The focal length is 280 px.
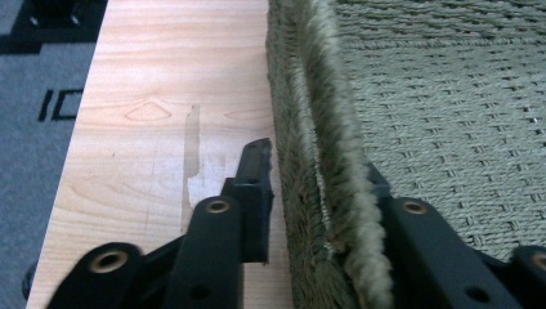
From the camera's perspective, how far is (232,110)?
7.73 inches

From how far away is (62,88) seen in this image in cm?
91.1

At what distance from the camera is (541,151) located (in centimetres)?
19.2

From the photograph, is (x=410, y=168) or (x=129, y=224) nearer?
(x=129, y=224)

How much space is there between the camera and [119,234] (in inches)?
6.22

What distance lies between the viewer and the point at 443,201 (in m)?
0.174

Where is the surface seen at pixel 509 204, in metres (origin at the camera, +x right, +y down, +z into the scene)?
(0.149, 0.031, 0.175)

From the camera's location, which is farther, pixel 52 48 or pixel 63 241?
pixel 52 48

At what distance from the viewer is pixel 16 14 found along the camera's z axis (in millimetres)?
1035

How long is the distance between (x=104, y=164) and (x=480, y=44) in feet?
0.988

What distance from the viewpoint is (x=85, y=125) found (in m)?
0.188

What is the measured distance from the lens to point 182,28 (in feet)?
0.753

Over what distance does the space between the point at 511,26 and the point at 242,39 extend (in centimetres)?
21.6

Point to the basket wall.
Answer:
(303, 129)

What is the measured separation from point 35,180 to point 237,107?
873 mm

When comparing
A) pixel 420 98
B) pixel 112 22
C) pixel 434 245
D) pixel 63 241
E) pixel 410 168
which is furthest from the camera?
pixel 112 22

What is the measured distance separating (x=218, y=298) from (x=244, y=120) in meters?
0.153

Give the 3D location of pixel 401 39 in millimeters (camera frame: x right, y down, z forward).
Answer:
(102, -93, 223)
